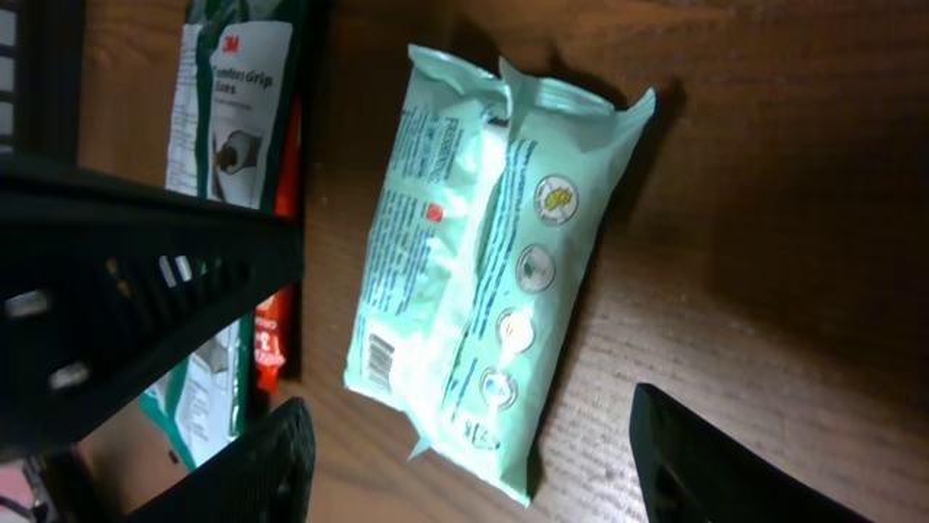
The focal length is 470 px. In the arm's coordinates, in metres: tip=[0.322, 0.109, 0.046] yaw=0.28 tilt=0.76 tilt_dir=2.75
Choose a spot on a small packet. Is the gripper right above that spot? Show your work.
Small packet: at (572, 135)
Going straight down, the gripper lands at: (578, 377)
Gap right in the picture ≈ 0.007 m
Gap up in the picture ≈ 0.068 m
Picture right, in the arm's axes = (cos(yaw), sin(yaw)) = (cos(0.28), sin(0.28)) = (0.961, 0.276)
Picture up, in the arm's axes = (-sin(yaw), cos(yaw)) = (-0.276, 0.961)
Move = gap right · picture right + gap up · picture up = 0.007 · (0.961, 0.276) + 0.068 · (-0.276, 0.961) = (-0.012, 0.067) m
New position = tip + move = (0.322, 0.109) + (-0.012, 0.067) = (0.310, 0.176) m
Distance to move = √((-0.012)² + 0.067²) = 0.068 m
Lined up (within 0.02 m)? 0.068 ≥ 0.02, so no
